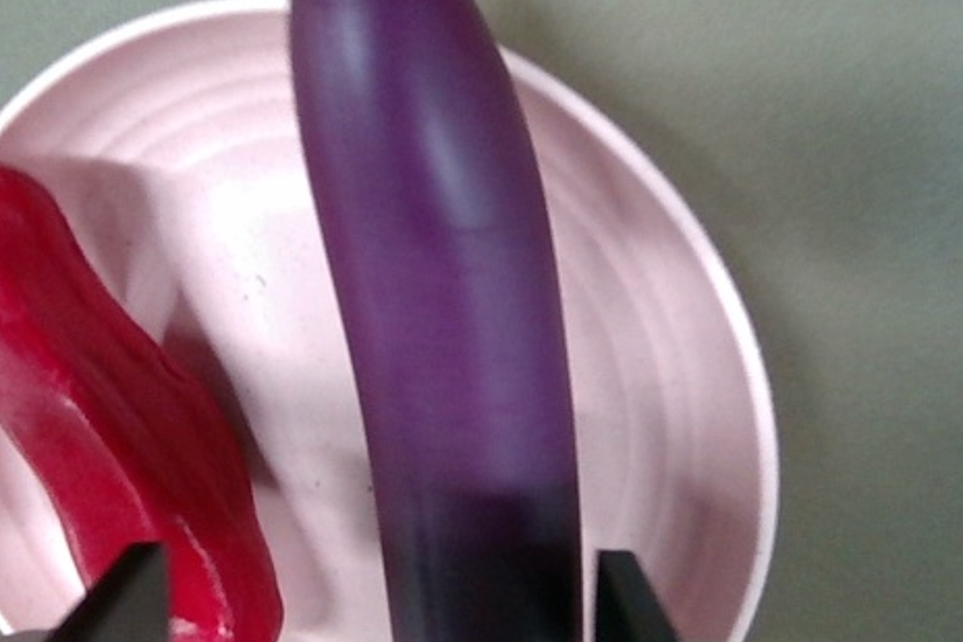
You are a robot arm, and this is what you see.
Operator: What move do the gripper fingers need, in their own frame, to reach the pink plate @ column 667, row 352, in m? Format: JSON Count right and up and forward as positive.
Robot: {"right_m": 0.058, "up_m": 0.051, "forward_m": 0.002}
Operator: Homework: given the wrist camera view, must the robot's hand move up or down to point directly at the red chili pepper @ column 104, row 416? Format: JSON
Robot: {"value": "up"}
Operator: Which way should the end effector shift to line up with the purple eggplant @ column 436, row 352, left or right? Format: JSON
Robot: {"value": "right"}
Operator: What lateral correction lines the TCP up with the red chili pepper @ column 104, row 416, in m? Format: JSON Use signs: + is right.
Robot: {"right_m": -0.057}
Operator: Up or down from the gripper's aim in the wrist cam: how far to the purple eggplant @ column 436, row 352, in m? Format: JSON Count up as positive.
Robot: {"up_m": 0.057}
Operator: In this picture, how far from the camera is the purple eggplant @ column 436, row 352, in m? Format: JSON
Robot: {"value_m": 0.127}
